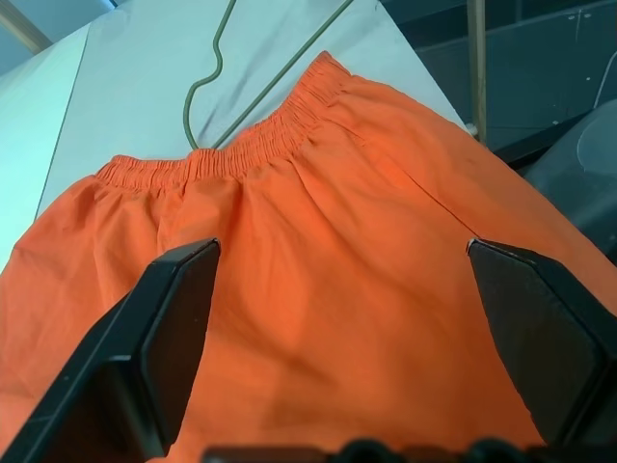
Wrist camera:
Input: Looking at this photo, is pixel column 62, row 288 farther from the camera than pixel column 261, row 26?
Output: No
Input: Is pixel column 452, row 158 more than 40 cm from where the picture was taken?
Output: No
Input: Please estimate how far pixel column 452, row 158 lies from pixel column 78, row 138. Give it in cm.
Output: They're about 41.1 cm apart.
Input: Give me the depth of pixel column 402, row 384. Give it in cm.
Output: I'd estimate 15.4 cm.
Input: How far is pixel column 499, row 248 located from pixel column 62, row 288? Give it in cm.
Output: Looks like 28.0 cm.
Input: camera-to-pixel column 78, row 138 minus camera-to-pixel column 499, row 248? Give it in cm.
Output: Roughly 33.0 cm farther from the camera.
